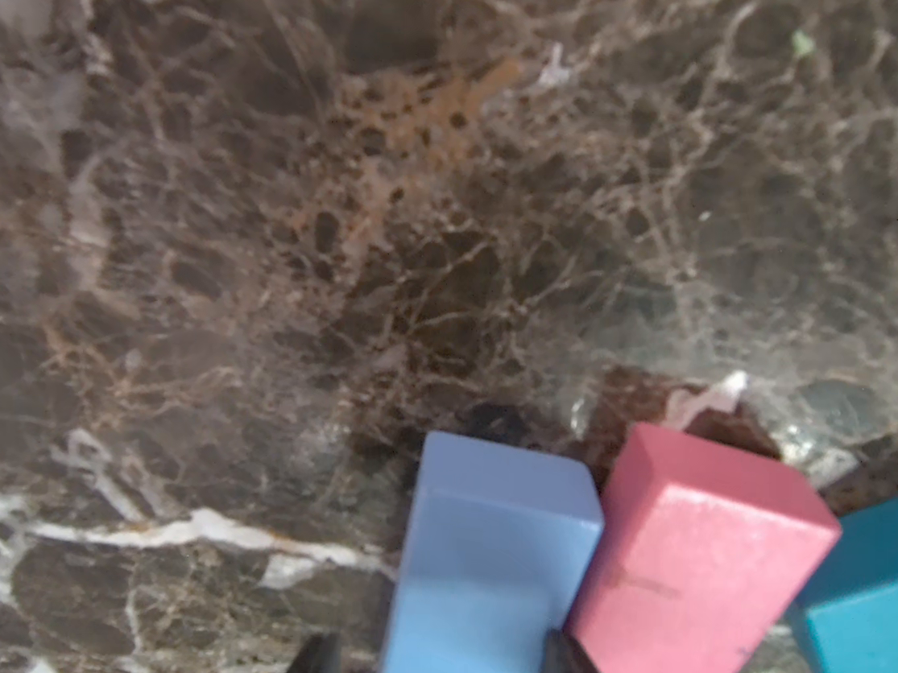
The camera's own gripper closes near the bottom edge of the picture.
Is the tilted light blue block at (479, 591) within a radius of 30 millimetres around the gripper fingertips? Yep
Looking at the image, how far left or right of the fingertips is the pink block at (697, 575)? Right 40 millimetres
